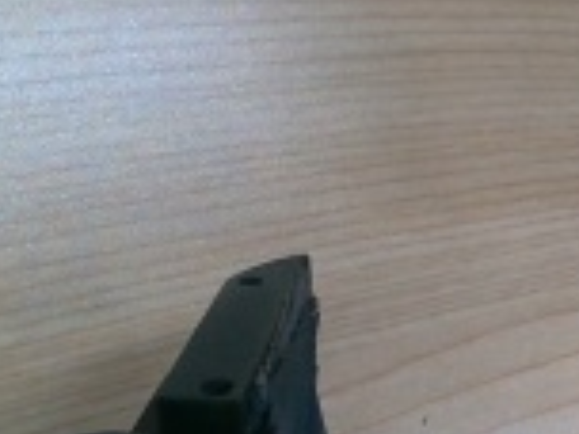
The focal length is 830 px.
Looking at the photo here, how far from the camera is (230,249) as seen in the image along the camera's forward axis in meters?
0.13

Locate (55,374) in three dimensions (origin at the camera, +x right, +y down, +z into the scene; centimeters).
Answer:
(-3.3, 2.3, 12.3)

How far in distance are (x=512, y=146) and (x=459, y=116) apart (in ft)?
0.04

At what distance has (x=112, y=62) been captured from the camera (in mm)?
129

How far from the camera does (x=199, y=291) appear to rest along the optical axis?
131mm

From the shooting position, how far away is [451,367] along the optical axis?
14.6 centimetres

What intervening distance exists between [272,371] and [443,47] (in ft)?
0.28

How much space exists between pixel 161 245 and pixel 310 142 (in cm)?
3.0

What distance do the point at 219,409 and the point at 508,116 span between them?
0.10 metres

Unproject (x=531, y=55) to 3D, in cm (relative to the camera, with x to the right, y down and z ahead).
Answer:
(4.6, -3.1, 15.7)

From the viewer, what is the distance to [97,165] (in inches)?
5.01

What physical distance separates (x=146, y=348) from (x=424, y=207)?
0.176ft

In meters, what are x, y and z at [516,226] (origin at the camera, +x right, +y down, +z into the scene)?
(0.043, 0.002, 0.153)

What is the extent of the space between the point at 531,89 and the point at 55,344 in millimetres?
96

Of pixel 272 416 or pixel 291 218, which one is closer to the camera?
pixel 272 416

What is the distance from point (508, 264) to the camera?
5.97 inches

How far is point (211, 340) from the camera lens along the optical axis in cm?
8.7

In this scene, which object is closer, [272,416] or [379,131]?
[272,416]

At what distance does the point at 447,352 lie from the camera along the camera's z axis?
146 millimetres

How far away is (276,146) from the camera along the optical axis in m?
0.14
